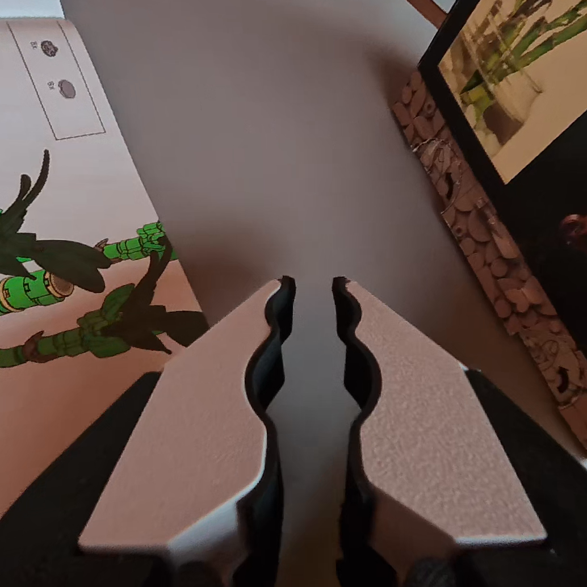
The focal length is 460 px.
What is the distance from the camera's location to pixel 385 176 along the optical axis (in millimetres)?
217

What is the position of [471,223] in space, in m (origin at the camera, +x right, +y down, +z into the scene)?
(0.080, -0.030, 0.200)

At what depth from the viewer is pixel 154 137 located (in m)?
0.191

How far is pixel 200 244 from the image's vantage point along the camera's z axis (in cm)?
17.6

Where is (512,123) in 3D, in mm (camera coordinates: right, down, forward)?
(85, -64, 175)

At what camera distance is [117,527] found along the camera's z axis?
0.065 m

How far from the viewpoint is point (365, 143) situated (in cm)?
22.3

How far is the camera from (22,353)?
14.4 centimetres

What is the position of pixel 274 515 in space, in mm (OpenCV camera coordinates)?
(-5, 70, 140)

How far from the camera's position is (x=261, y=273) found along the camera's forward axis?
17.8 cm

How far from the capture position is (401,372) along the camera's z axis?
0.093 m

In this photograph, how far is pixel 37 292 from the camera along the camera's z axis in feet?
0.503
